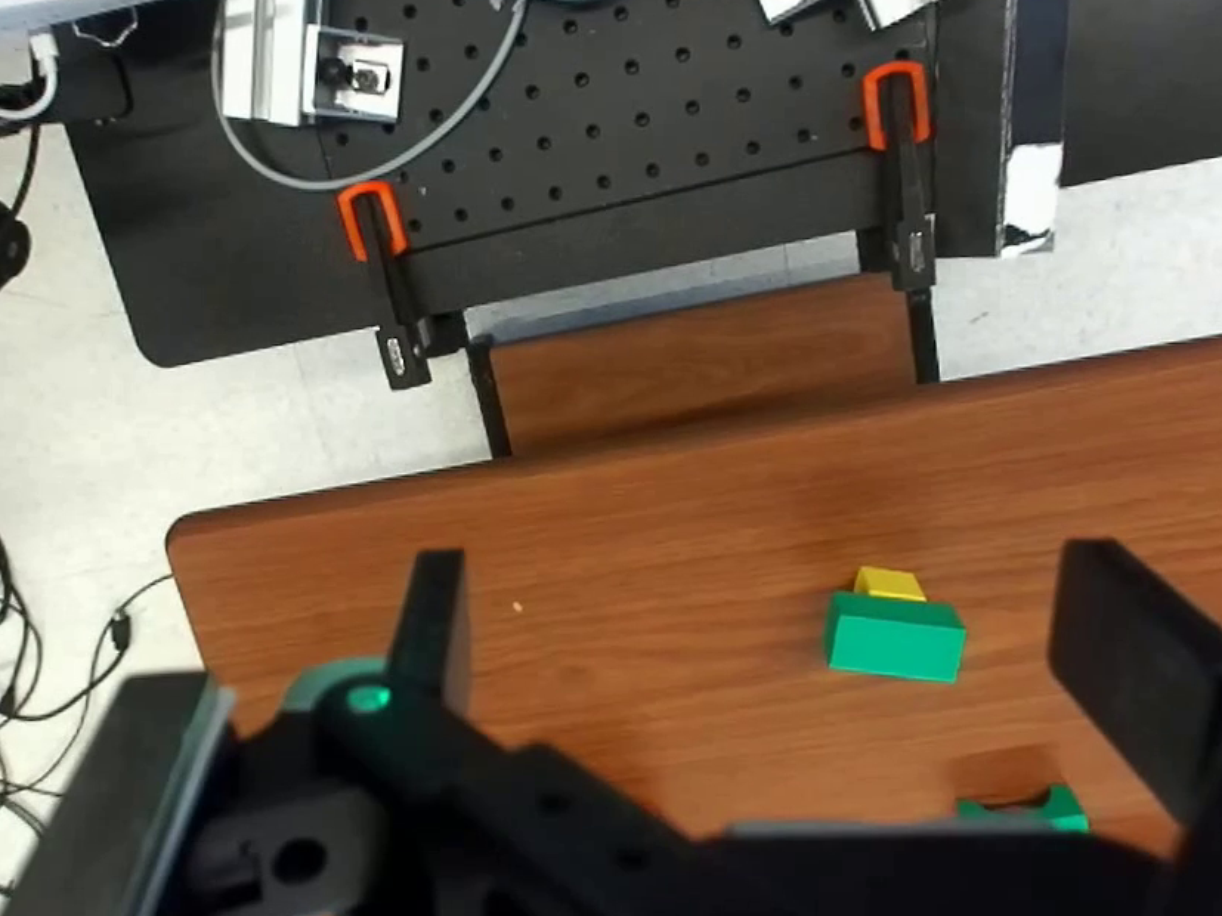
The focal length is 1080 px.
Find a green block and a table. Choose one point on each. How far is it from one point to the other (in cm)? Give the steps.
Green block: at (896, 641), depth ≈ 52.0 cm
Table: at (670, 579), depth ≈ 58.6 cm
Offset across the image ≈ 10.6 cm
Depth offset = 58.6 − 52.0 = 6.6 cm
Distance = √(offset across the image² + depth offset²) = √(10.6² + 6.6²) = 12.5 cm
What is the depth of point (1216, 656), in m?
0.13
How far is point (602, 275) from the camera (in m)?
0.60
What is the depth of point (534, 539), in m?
0.59
